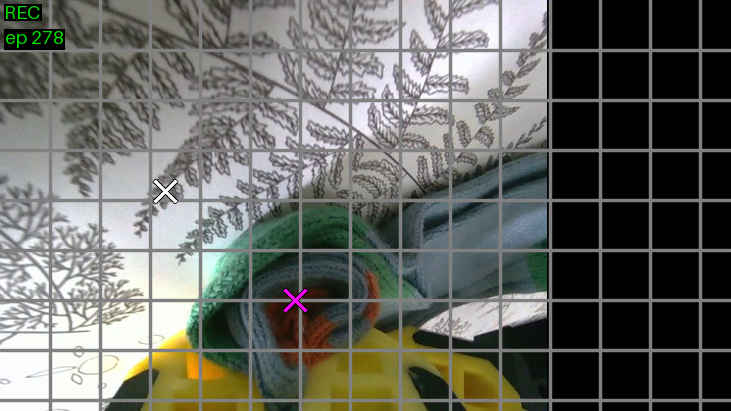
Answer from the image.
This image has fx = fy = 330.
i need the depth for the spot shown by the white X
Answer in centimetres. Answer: around 5.8 cm
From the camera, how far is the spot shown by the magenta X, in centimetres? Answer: around 7.2 cm
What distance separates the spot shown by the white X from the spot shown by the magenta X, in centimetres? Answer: around 3.5 cm
